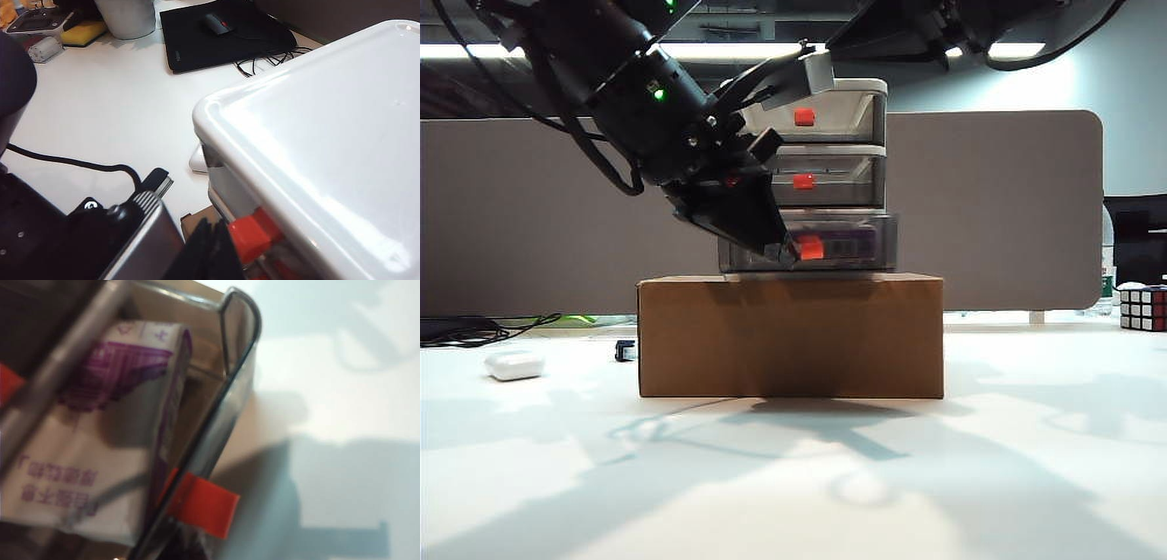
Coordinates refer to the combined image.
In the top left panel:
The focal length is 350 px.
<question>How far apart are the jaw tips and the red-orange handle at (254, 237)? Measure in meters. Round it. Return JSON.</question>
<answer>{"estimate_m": 0.05}</answer>
